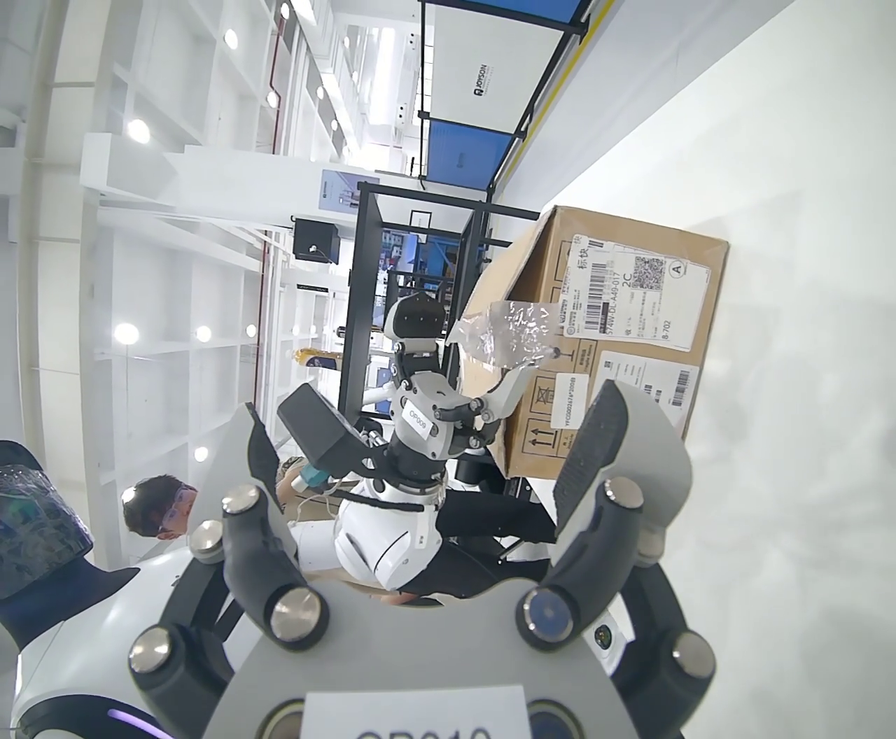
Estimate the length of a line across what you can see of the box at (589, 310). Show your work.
Physical span ≈ 23.7 cm
Edge pixels: (552, 478), (610, 215)
Span in the image = sqrt((610 - 552)^2 + (478 - 215)^2) = 269 px
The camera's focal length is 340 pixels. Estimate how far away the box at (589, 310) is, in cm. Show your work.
Distance from the camera = focal length * physical span / span in the image = 340 * 23.7 / 269 = 30.0 cm
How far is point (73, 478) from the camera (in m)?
2.794
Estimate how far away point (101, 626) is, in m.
0.341
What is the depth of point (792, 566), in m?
0.190
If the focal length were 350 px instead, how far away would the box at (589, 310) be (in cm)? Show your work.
Distance from the camera = focal length * physical span / span in the image = 350 * 23.7 / 269 = 30.8 cm
